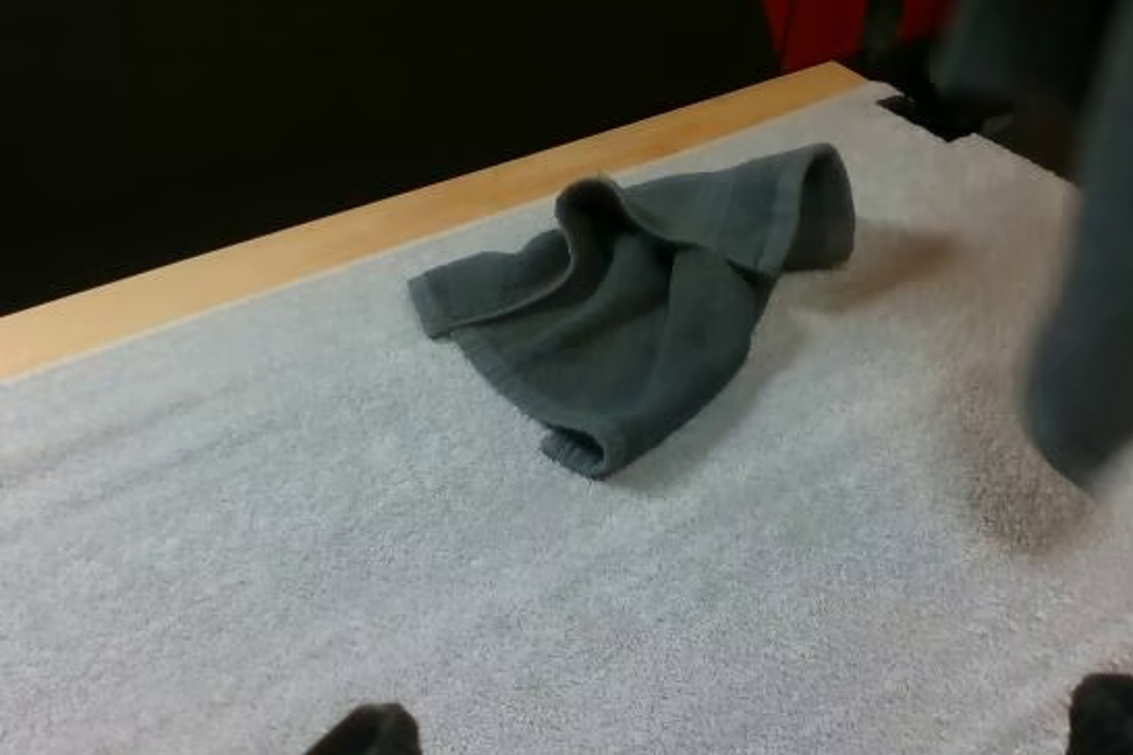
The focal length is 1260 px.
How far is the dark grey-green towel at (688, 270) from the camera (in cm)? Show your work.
Real size ≈ 22.6 cm
Edges: (494, 386), (848, 177)
Size in pixels = √((848 − 494)² + (386 − 177)²) = 411 px
Depth = focal length × real size ÷ size in pixels = 1260 × 22.6 ÷ 411 = 69.3 cm
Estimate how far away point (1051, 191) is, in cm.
78.7
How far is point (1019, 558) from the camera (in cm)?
55.0
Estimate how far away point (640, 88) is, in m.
0.955
